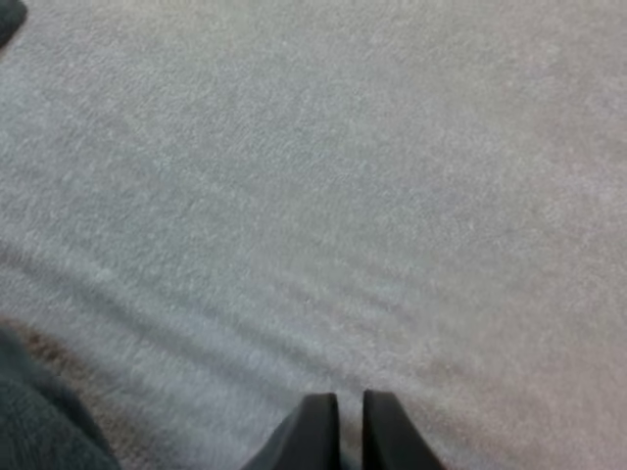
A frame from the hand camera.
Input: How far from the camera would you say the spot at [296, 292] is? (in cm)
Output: 44 cm
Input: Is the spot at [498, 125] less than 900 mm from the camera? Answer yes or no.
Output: yes
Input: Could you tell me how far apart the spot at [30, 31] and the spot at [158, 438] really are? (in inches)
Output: 15 in
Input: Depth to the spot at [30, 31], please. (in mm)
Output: 526 mm
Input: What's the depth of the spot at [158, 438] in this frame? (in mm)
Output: 399 mm
